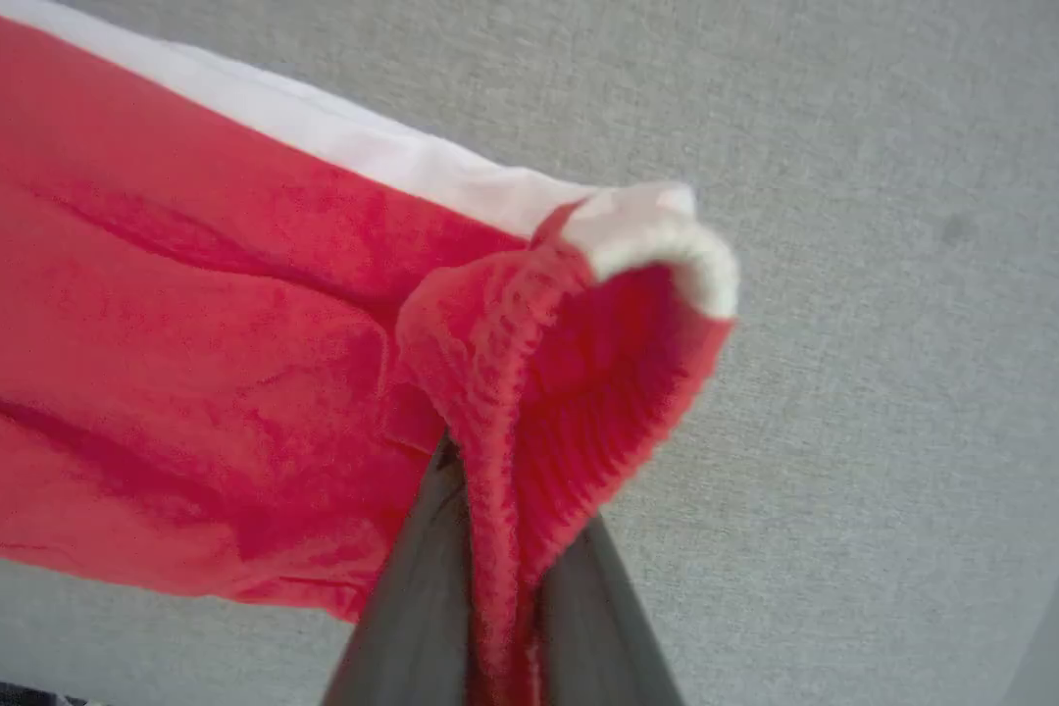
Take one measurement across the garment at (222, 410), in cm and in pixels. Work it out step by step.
Physical size ≈ 16.1 cm
Endpoints: (170, 591), (314, 92)
Size in the image = √((314 − 170)² + (591 − 92)²) = 519 px
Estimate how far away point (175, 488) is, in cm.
14.9
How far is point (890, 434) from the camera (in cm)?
16.6
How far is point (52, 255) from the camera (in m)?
0.129
